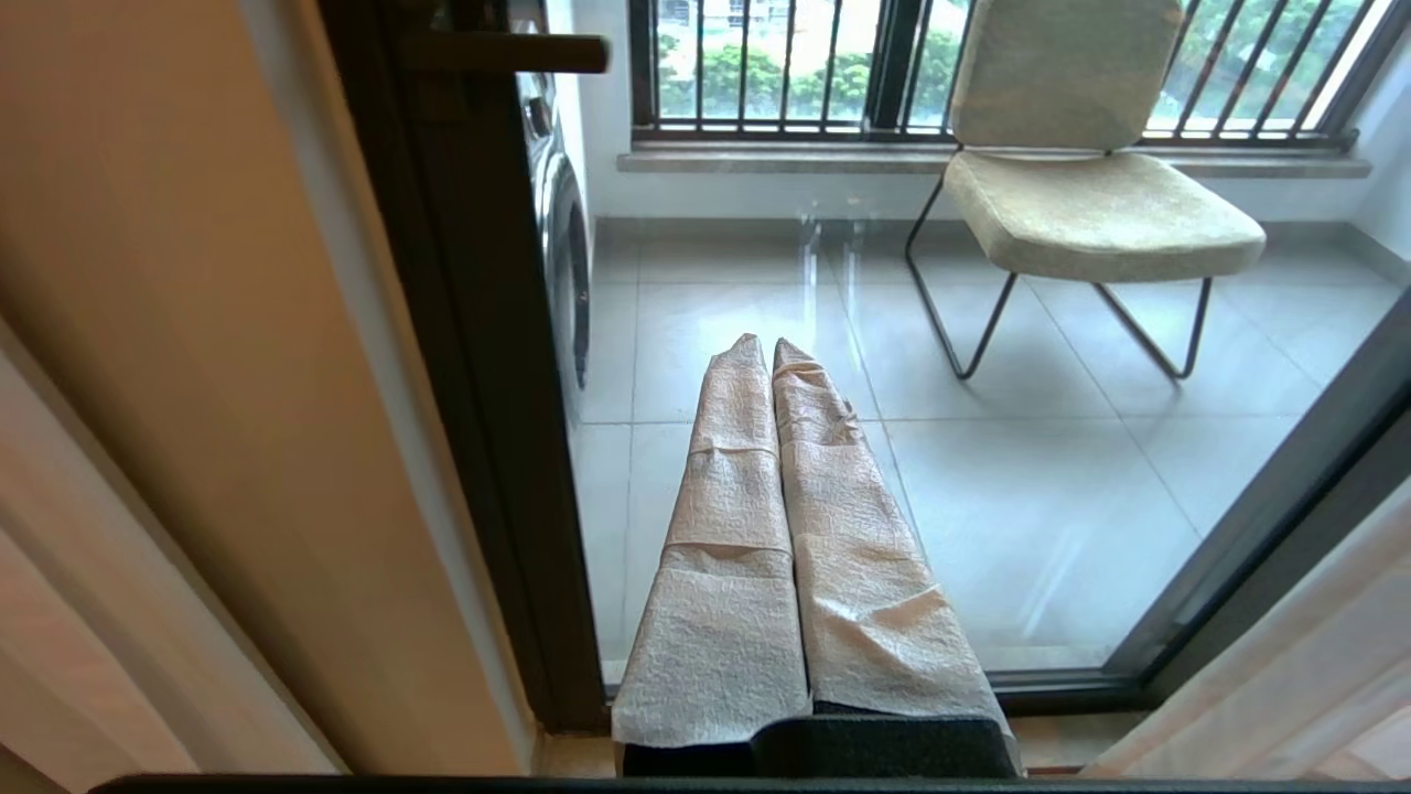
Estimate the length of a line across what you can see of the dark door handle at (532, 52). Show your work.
Physical size ≈ 12.2 cm
Edge pixels: (399, 49), (610, 55)
Apparent size = √((610 − 399)² + (55 − 49)²) = 211 px
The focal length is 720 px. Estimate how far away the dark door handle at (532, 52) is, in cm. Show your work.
Depth = focal length × physical size / apparent size = 720 × 12.2 / 211 = 41.6 cm
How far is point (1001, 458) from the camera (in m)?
1.547
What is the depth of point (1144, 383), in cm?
170.3
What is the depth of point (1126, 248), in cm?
147.6
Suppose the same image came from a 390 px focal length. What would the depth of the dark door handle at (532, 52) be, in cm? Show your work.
Depth = focal length × physical size / apparent size = 390 × 12.2 / 211 = 22.5 cm
